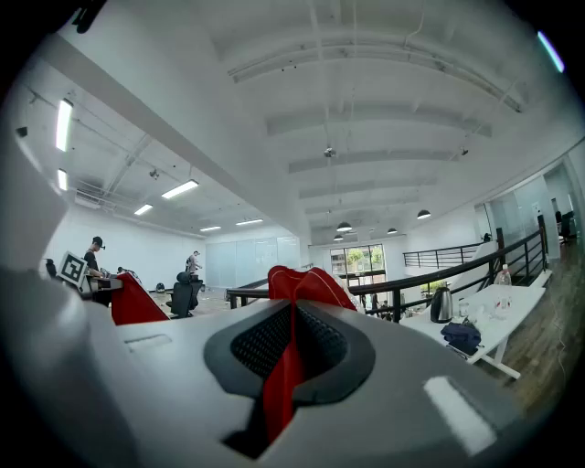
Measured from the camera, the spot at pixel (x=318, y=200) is 5.15 m away.
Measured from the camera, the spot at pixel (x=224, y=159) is 1.23 m away.
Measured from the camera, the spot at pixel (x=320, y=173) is 3.74 m away.
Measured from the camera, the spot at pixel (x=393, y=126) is 2.12 m away.
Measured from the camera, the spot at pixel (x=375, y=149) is 2.88 m away.
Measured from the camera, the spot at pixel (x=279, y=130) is 2.24 m away.
